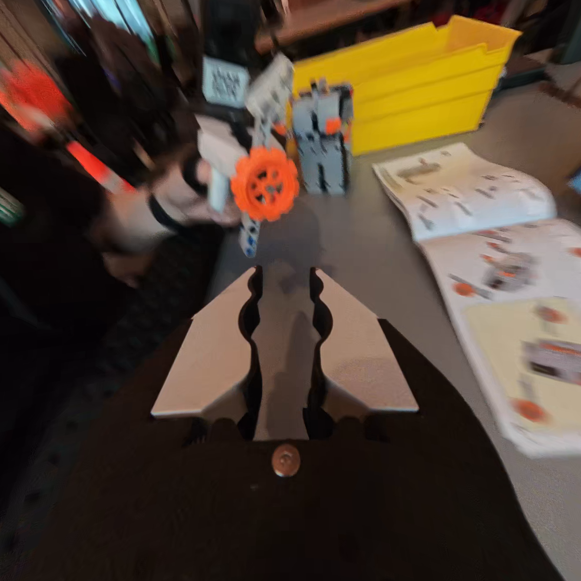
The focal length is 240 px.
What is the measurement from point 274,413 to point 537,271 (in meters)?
0.239

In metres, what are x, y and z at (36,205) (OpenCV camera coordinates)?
(-0.275, -0.092, 0.264)

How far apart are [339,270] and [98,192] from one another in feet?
1.276

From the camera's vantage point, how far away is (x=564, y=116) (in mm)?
332

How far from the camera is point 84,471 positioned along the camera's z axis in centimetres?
5.2

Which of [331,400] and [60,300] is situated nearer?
[331,400]

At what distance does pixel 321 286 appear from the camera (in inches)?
4.59

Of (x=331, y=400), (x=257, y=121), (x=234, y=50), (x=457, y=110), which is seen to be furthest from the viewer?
(x=457, y=110)

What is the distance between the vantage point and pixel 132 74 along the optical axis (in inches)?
95.26

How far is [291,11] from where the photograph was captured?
6.731ft

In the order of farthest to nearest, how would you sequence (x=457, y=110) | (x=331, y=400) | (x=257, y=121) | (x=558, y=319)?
(x=457, y=110), (x=558, y=319), (x=257, y=121), (x=331, y=400)

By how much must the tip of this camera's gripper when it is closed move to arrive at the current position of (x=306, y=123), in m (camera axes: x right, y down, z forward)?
(0.020, -0.186, 0.137)

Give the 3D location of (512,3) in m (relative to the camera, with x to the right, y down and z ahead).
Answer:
(1.907, -2.467, 2.097)

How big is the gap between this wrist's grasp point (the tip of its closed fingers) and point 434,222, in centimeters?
18.5

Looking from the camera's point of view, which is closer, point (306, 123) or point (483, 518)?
point (483, 518)

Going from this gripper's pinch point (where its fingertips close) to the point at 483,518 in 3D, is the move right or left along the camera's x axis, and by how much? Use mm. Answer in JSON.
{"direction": "right", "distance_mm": 36}

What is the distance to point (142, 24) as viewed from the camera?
4.085 metres

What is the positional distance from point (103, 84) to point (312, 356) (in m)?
2.673

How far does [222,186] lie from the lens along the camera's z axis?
0.181 m

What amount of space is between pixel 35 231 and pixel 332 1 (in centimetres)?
241.6

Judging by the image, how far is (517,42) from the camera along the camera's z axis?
2217 millimetres

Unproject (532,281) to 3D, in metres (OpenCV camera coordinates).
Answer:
(0.194, -0.007, 0.195)

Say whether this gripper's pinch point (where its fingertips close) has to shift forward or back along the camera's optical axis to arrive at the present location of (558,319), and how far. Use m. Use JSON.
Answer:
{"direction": "forward", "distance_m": 0.024}

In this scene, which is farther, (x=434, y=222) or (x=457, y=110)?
(x=457, y=110)

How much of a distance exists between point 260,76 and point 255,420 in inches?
79.44

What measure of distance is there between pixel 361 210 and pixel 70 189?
390mm

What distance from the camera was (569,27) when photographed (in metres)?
0.410
